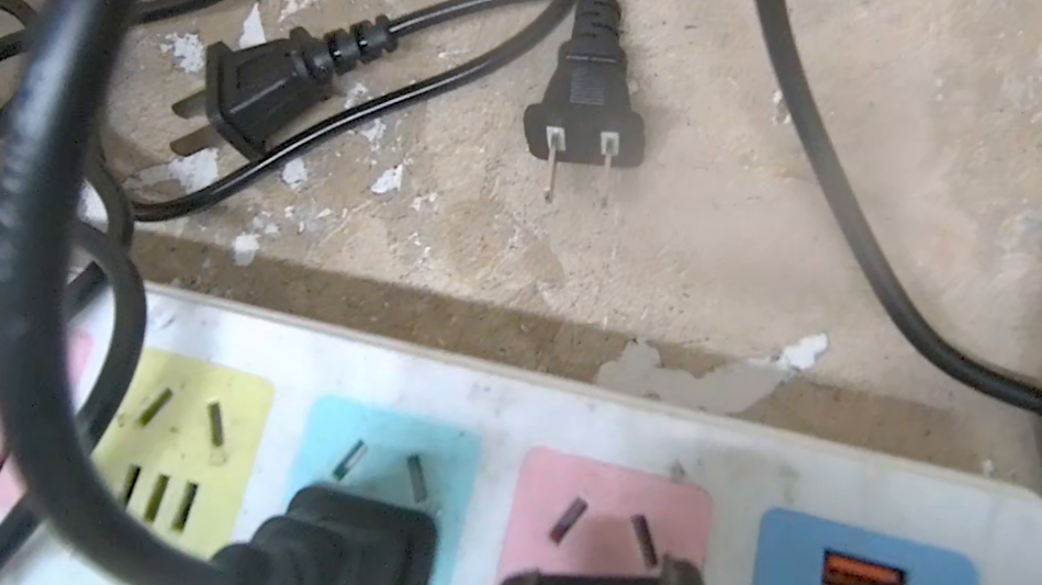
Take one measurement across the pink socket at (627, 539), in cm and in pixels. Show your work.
True size ≈ 3.4 cm
Edges: (511, 511), (705, 558)
Size in the image = √((705 - 511)² + (558 - 511)²) = 200 px
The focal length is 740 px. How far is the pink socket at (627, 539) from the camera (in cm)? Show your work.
Depth = focal length · true size / size in the image = 740 · 3.4 / 200 = 12.6 cm
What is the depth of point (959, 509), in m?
0.121
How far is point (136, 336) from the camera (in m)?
0.135
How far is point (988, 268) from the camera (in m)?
0.161
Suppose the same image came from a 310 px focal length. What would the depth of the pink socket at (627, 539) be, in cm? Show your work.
Depth = focal length · true size / size in the image = 310 · 3.4 / 200 = 5.3 cm
